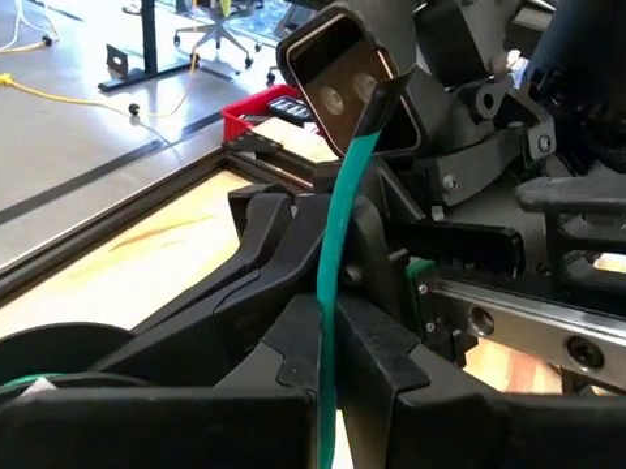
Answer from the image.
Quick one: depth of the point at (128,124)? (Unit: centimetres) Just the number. 224
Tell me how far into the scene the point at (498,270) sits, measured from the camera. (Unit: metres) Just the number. 0.11
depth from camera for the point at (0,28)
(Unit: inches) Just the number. 114
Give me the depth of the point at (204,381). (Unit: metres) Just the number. 0.11
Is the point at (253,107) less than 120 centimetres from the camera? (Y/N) N
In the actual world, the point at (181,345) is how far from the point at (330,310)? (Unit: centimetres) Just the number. 4
